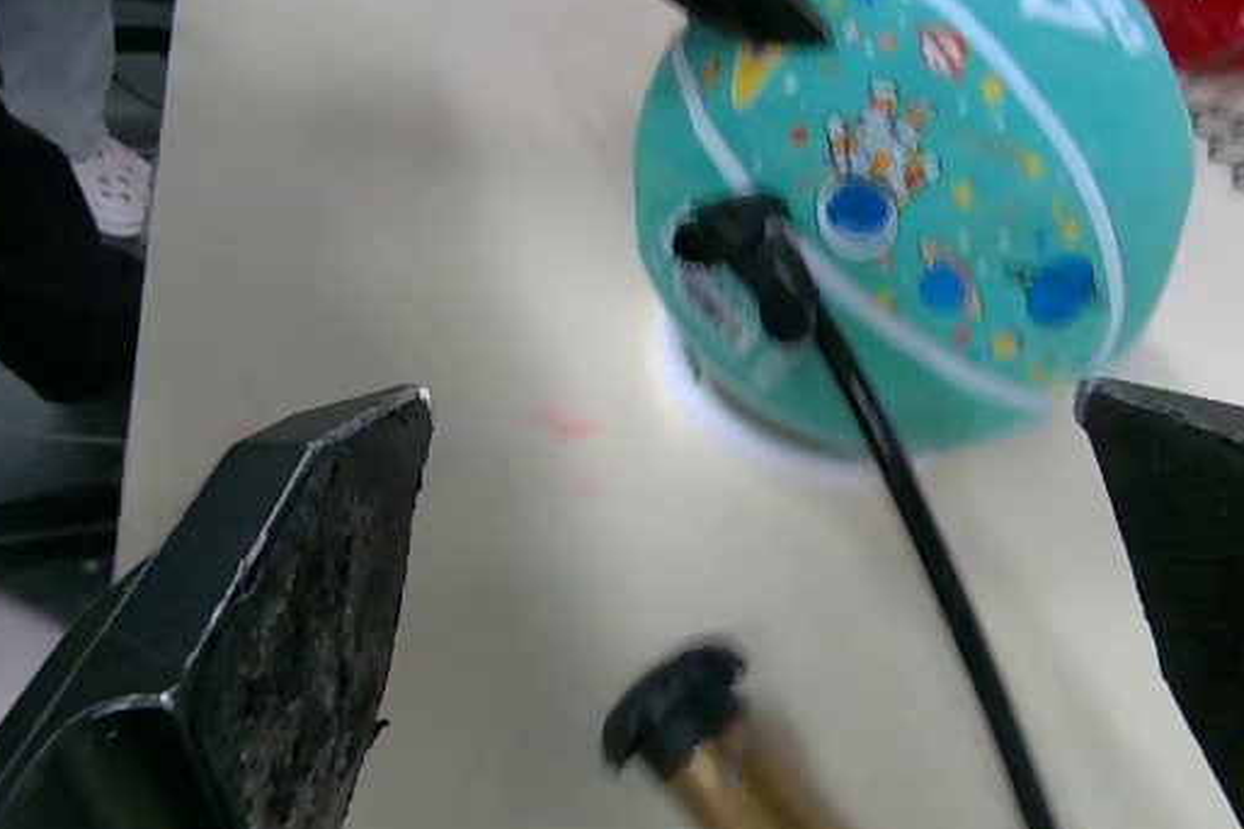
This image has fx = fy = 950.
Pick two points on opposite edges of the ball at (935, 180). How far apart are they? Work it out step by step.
Real size ≈ 15.4 cm
Opposite edges: (636, 180), (1191, 180)
Size in the image = 1191 - 636 = 555 px
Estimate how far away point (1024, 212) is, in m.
0.235
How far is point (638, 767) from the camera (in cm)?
24.6
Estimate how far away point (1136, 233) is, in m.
0.247
